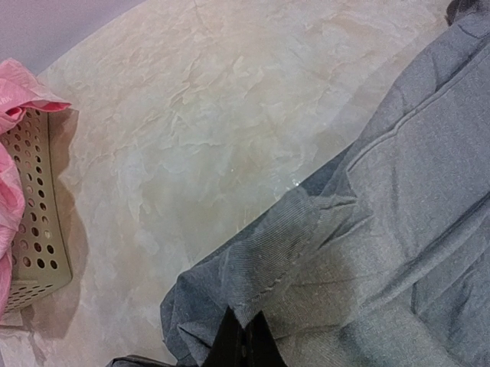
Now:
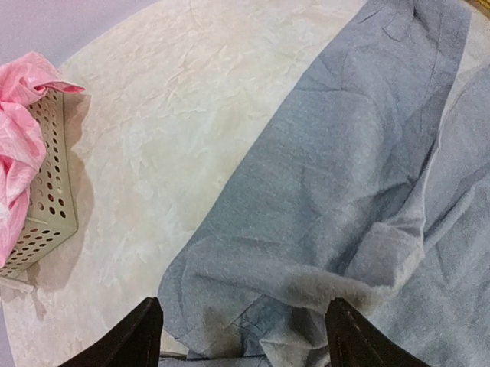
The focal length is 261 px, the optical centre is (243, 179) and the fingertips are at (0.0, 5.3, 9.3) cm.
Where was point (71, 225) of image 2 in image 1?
[64, 275]
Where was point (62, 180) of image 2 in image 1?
[49, 219]
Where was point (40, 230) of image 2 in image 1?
[29, 287]
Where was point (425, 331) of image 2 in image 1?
out of view
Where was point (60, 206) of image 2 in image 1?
[49, 255]
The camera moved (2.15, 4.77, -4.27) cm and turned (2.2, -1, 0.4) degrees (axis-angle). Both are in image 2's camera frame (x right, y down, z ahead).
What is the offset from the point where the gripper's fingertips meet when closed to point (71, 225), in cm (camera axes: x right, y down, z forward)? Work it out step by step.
Same point in image 1: (64, 275)
Lens distortion: too large to triangulate
Depth: about 23.0 cm
Right of the camera: about -18.0 cm
Down from the camera: about 4.9 cm
From the fingertips = (right, down, depth) - fingertips = (-18.0, 4.9, 23.0) - (0.0, 5.3, 9.3) = (-18.0, -0.4, 13.7) cm
If I closed now, would that point be between the fingertips? no
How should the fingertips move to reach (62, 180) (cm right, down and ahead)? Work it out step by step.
Same point in image 1: (49, 219)
Lens distortion: too large to triangulate
Depth: about 24.8 cm
Right of the camera: about -20.6 cm
Down from the camera: about 0.1 cm
From the fingertips = (right, down, depth) - fingertips = (-20.6, 0.1, 24.8) - (0.0, 5.3, 9.3) = (-20.6, -5.2, 15.5) cm
If I closed now, would that point be between the fingertips? no
